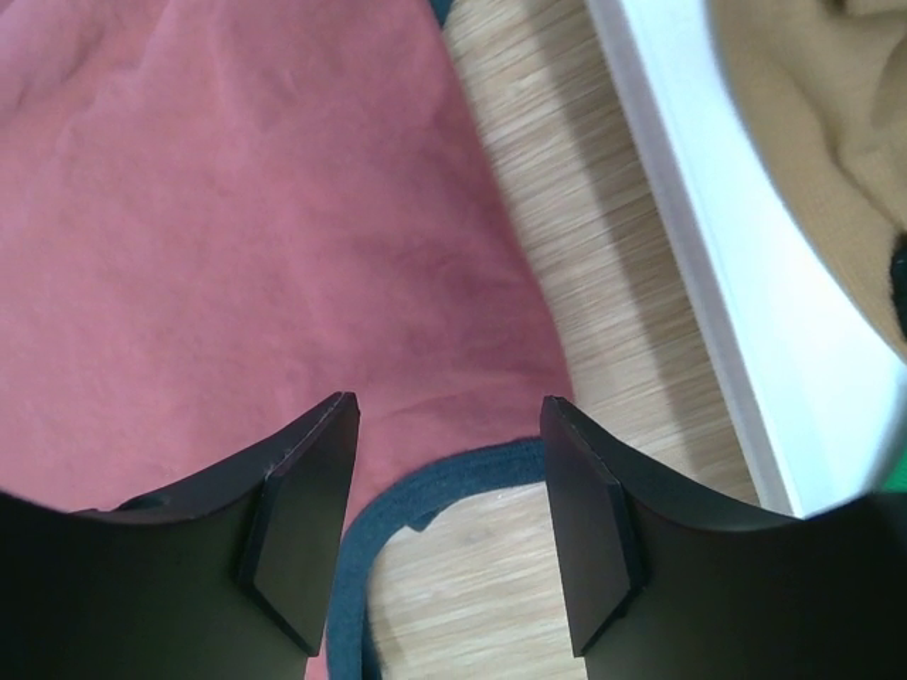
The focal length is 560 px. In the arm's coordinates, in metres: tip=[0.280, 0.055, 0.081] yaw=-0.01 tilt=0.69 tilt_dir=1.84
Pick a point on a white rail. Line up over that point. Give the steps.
White rail: at (709, 284)
Spot straight below the gripper: (486, 349)
Gap right in the picture ≈ 0.068 m
Gap up in the picture ≈ 0.034 m
Picture right, in the arm's axes = (cos(yaw), sin(yaw)) = (cos(-0.01), sin(-0.01)) = (1.000, -0.010)
Picture up, in the arm's axes = (-sin(yaw), cos(yaw)) = (0.010, 1.000)
Move = gap right × picture right + gap up × picture up = 0.068 × (1.000, -0.010) + 0.034 × (0.010, 1.000) = (0.068, 0.033) m
Target = tip + move = (0.280, 0.055) + (0.068, 0.033) = (0.348, 0.088) m
Length of the move = √(0.068² + 0.033²) = 0.076 m
Lined up before the move (within 0.02 m)? 0.076 ≥ 0.02, so no
